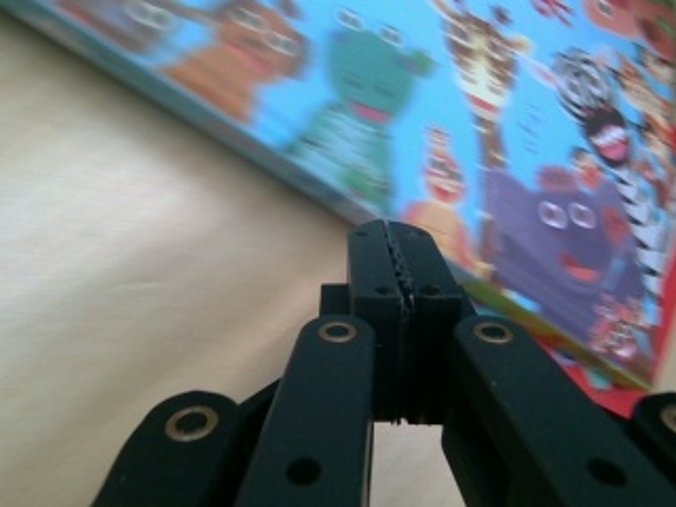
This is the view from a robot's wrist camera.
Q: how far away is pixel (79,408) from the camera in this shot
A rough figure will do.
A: 0.10m
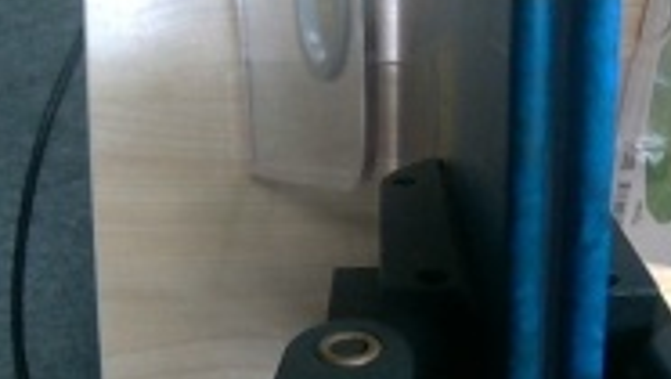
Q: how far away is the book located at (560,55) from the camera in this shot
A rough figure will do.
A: 0.07m
